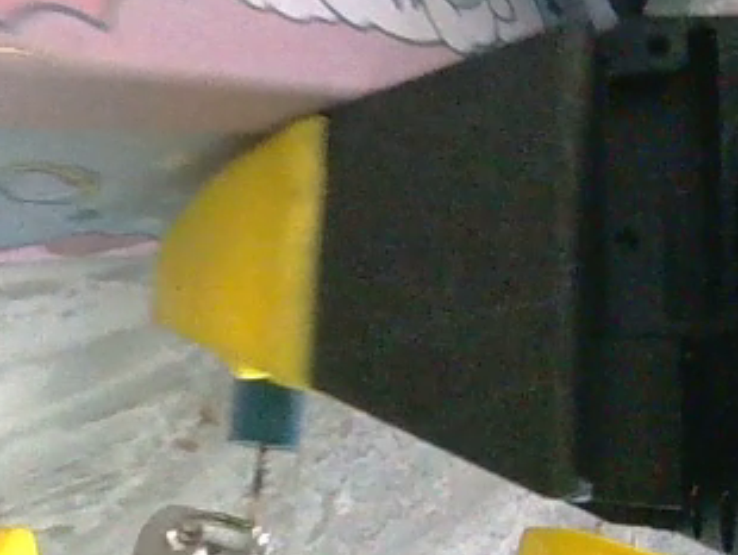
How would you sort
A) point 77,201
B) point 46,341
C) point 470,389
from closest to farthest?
point 470,389, point 77,201, point 46,341

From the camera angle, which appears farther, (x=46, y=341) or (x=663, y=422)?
(x=46, y=341)

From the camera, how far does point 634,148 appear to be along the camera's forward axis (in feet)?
0.386

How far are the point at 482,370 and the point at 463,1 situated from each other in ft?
0.217

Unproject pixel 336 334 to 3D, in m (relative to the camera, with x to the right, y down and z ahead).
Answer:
(-0.004, 0.007, 0.115)

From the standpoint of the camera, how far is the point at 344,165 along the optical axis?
0.119 metres

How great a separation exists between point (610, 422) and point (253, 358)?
44 mm

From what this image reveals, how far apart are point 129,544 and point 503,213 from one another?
3.81 inches

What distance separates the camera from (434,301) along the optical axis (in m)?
0.111

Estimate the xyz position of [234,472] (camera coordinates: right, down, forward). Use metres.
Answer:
(-0.027, 0.039, 0.186)

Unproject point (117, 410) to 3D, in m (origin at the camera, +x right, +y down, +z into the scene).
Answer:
(-0.047, 0.025, 0.171)

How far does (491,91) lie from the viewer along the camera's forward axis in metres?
0.114

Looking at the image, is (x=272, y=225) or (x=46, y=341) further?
(x=46, y=341)

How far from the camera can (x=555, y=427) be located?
10.6 cm

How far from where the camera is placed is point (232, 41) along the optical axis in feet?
0.351

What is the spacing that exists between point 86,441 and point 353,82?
0.086 metres

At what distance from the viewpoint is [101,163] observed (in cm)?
12.1

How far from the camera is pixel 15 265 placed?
0.164 metres

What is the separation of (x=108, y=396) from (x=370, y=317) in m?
0.076

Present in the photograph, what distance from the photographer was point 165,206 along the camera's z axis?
0.146 meters

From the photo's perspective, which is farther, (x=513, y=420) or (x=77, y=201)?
(x=77, y=201)

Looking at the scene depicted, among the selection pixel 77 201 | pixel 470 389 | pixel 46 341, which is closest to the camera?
pixel 470 389

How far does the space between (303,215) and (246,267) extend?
12mm
